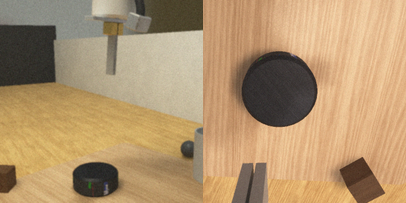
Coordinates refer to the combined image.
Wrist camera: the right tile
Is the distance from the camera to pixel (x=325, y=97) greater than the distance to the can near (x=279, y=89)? Yes
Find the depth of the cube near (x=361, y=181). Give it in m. The camera is 0.312 m from the cube near (x=361, y=181).
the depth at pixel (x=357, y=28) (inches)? It's roughly 11.0 in from the lens.
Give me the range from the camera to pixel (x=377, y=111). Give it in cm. 32.3 cm.
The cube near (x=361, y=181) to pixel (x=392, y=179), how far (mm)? I'd say 81 mm.
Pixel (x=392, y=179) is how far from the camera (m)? Roughly 0.367 m from the viewpoint.
